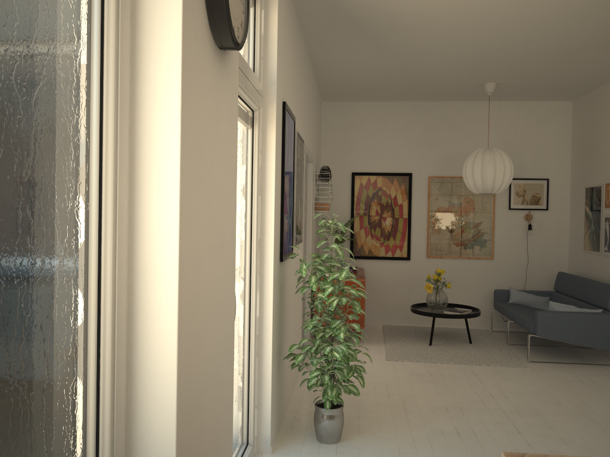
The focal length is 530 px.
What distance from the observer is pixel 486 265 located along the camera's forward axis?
6776mm

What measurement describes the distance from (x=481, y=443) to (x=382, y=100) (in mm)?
4622

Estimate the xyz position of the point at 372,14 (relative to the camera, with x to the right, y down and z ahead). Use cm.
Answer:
(50, -156, 392)

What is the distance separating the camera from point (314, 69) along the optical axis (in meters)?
5.41

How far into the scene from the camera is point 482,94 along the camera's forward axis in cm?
640

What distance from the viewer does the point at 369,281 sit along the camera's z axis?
6.92m

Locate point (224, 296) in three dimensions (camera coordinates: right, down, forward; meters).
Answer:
(-0.29, 0.26, 1.90)

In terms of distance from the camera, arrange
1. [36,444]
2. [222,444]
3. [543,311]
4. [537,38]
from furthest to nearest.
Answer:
[543,311]
[537,38]
[222,444]
[36,444]

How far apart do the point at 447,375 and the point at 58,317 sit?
4117 millimetres

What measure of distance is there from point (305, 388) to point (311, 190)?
215 cm

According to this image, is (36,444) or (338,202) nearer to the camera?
(36,444)

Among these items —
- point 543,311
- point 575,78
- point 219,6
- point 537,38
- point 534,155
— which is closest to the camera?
point 219,6

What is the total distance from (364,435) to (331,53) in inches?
130

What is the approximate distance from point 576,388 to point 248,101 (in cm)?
363

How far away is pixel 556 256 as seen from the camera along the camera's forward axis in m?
6.69

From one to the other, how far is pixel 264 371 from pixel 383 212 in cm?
413

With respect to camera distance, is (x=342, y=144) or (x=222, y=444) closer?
(x=222, y=444)

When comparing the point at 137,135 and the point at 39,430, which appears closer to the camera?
the point at 39,430

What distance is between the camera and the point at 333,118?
6.93 m

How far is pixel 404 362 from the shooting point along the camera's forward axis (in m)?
5.09

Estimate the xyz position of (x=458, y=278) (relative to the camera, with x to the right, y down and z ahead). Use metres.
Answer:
(1.98, 0.69, 6.81)

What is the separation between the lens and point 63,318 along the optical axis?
46.2 inches

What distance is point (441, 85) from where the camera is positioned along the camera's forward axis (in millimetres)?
5976
